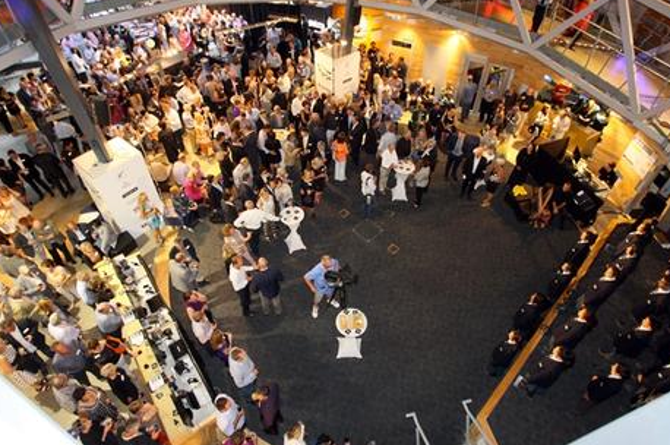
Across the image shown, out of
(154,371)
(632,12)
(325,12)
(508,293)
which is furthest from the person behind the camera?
(325,12)

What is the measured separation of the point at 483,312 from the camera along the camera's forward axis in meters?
9.02

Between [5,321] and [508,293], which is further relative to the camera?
[508,293]

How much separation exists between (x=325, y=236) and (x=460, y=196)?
368 cm

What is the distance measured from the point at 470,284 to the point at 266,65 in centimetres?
947

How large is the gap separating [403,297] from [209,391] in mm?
4027

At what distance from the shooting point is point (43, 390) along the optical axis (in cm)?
763

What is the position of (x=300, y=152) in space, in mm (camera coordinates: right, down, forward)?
(-852, -1747, 11171)

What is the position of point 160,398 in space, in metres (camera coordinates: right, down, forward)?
(-2.73, 2.74, 7.22)

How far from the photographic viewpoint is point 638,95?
8864 mm

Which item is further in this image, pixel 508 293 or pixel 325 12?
pixel 325 12

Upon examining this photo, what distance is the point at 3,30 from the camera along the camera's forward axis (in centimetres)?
754

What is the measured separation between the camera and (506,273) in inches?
383

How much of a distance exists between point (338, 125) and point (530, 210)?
5.13m

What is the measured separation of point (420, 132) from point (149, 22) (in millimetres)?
11732

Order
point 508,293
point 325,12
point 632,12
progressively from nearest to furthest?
point 508,293
point 632,12
point 325,12

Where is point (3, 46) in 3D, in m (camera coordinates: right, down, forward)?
(-5.66, -3.02, 7.56)

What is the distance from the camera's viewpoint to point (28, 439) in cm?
154

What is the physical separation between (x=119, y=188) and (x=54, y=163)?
233 centimetres

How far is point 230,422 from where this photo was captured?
21.4 ft

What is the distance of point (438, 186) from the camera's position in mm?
11691

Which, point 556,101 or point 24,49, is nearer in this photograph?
point 24,49

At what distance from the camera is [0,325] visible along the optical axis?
755cm
